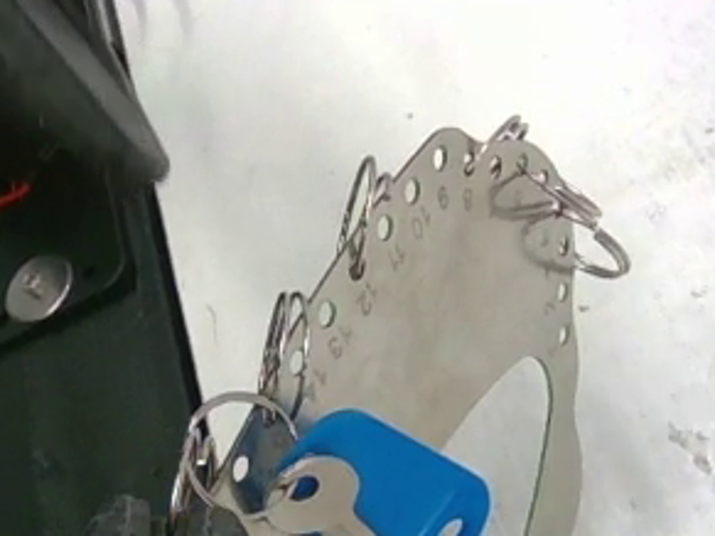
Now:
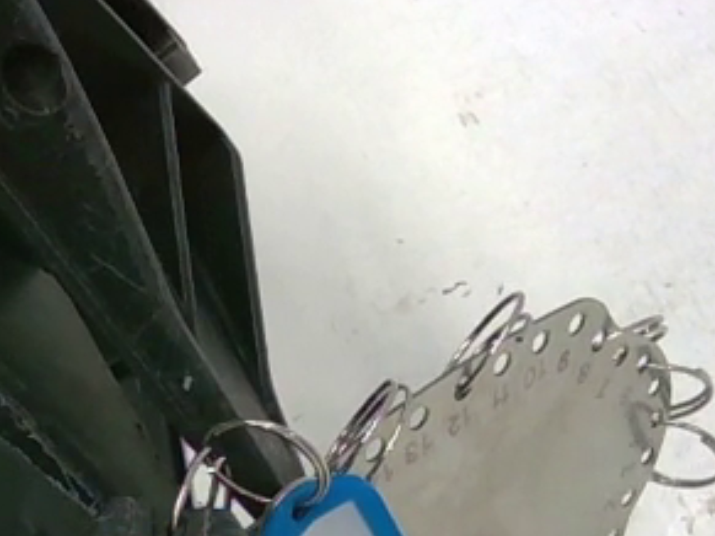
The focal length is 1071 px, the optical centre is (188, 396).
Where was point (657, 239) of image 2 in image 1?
[694, 80]
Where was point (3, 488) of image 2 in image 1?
[14, 422]
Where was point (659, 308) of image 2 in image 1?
[700, 158]
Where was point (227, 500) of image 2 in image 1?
moved
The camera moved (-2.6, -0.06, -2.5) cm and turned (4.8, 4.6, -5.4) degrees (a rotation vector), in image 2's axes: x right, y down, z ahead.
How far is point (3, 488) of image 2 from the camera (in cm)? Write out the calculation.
Match in image 1: (14, 422)
Lens distortion: small
Corrected for the turn = (14, 422) rotated by (-4.8, -4.6, 5.4) degrees = (-83, 492)
Shift in x = -83 - 3 = -86 px
Pixels from centre = -83 - 188 = -271 px
Depth = (focal length · move right - pixels from centre · move ahead) / shift = (1071 · (-2.6) - (-271) · (-2.5)) / (-86) = (-2784.6 - 677.5) / (-86) = -3462.1 / (-86) = 40.3 cm
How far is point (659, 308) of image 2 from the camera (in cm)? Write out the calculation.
Match in image 1: (700, 158)
Lens distortion: small
Corrected for the turn = (700, 158) rotated by (-4.8, -4.6, 5.4) degrees = (607, 300)
Shift in x = 607 - 659 = -52 px
Pixels from centre = 607 - 188 = 419 px
Depth = (focal length · move right - pixels from centre · move ahead) / shift = (1071 · (-2.6) - 419 · (-2.5)) / (-52) = (-2784.6 - (-1047.5)) / (-52) = -1737.1 / (-52) = 33.4 cm
